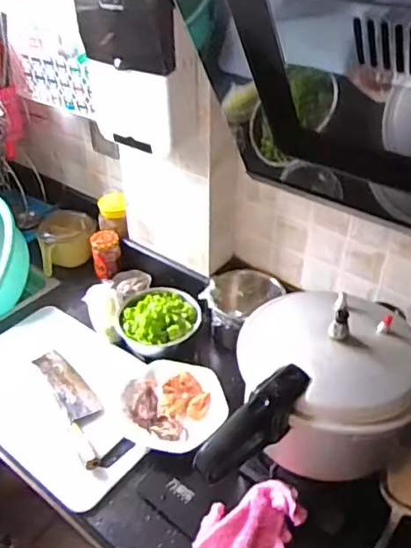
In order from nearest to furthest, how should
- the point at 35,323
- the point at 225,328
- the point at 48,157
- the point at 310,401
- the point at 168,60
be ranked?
the point at 310,401 < the point at 168,60 < the point at 225,328 < the point at 35,323 < the point at 48,157

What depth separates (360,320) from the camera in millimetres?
771

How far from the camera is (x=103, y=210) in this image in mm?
1254

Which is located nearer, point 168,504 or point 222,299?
point 168,504

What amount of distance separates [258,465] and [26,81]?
0.935m

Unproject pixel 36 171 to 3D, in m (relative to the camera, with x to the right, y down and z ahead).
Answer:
(-0.446, -0.270, 1.365)

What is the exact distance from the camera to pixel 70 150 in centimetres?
137.0

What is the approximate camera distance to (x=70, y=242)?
128.0cm

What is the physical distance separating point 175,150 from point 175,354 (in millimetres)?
435

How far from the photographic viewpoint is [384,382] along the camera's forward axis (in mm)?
710

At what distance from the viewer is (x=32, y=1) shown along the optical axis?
1.083 m

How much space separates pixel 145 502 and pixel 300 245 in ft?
1.809

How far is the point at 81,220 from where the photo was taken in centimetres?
139.1

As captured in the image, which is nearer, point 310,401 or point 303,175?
point 310,401

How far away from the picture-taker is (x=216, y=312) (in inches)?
41.93

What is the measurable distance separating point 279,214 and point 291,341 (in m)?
0.337

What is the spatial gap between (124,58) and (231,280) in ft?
1.578

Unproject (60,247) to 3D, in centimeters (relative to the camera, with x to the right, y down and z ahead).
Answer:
(-35.4, -6.4, 126.9)

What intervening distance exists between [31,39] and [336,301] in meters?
0.819

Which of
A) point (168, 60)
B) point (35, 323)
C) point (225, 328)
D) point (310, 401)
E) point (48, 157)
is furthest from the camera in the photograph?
point (48, 157)

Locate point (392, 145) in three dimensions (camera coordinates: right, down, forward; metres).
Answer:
(0.315, -0.216, 0.916)

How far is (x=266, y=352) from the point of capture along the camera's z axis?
775 millimetres
